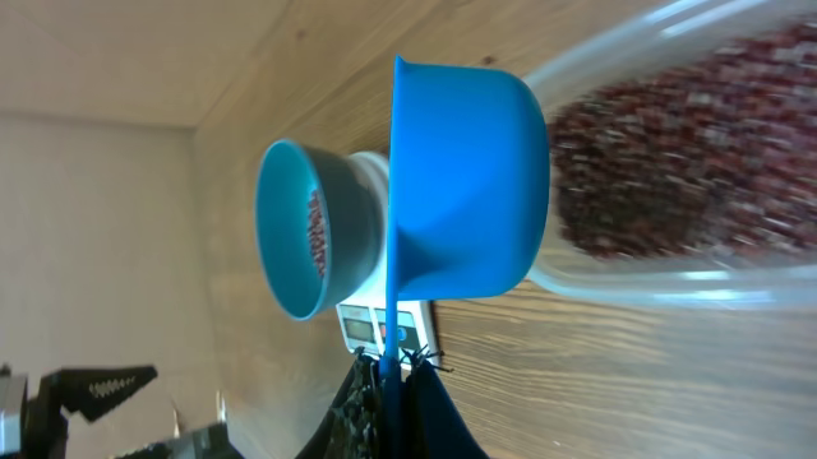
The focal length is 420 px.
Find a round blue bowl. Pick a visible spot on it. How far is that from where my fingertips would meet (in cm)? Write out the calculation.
Where the fingertips would meet: at (404, 379), depth ≈ 9.5 cm
Round blue bowl: at (352, 254), depth ≈ 34.2 cm
Forward = object depth - fingertip depth = 34.2 - 9.5 = 24.7 cm
Right of the fingertips ≈ -4.3 cm
Down from the fingertips ≈ -1.3 cm
Distance = sqrt(forward^2 + right^2 + down^2) = sqrt(24.7^2 + (-4.3)^2 + (-1.3)^2) = 25.1 cm
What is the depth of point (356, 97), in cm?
46.3
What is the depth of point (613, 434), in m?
0.27
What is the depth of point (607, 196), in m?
0.21
